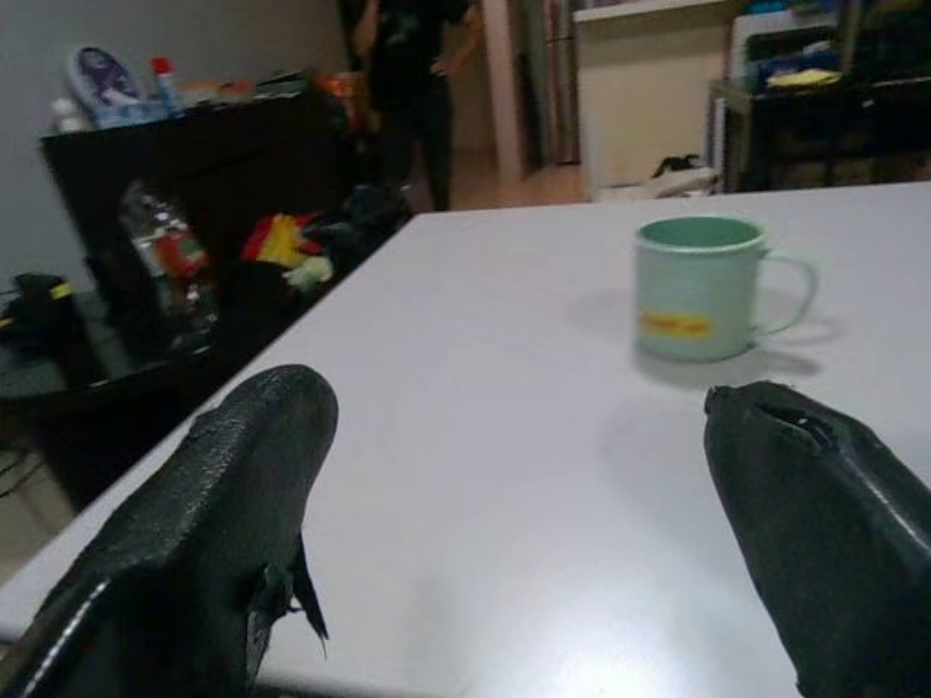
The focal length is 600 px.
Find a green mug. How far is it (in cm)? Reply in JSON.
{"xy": [696, 261], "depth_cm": 36.4}
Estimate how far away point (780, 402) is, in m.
0.09
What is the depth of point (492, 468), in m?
0.34
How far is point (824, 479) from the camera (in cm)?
7.1
